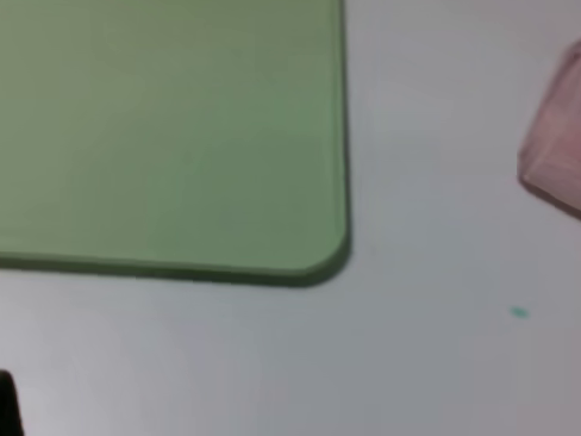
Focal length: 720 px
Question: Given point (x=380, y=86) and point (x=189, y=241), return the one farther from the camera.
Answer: Point (x=380, y=86) is further away.

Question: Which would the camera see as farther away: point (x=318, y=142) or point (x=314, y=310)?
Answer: The farther one is point (x=318, y=142).

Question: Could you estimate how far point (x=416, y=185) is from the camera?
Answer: I'd say 17.1 inches.

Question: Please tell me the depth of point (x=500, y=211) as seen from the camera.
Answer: I'd estimate 16.9 inches.

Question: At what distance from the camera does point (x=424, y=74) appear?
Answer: Depth: 19.2 inches.

